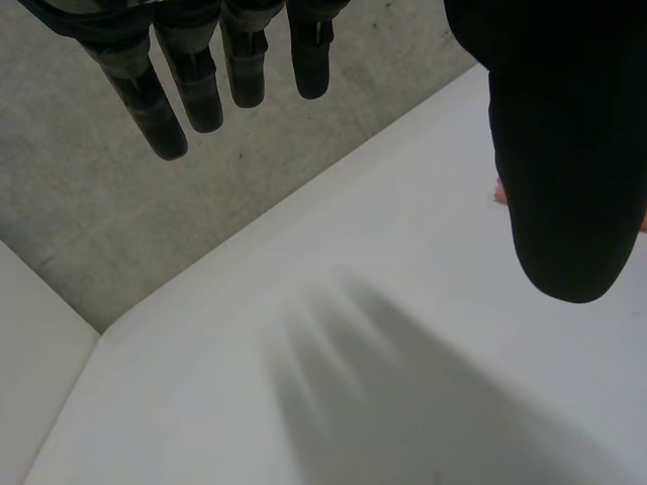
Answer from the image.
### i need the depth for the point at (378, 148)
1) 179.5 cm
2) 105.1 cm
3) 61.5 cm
3) 61.5 cm

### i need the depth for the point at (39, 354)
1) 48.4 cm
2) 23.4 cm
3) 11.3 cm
1) 48.4 cm

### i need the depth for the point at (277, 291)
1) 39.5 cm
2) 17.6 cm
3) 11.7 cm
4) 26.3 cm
1) 39.5 cm

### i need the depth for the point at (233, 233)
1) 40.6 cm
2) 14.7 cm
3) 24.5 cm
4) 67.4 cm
4) 67.4 cm

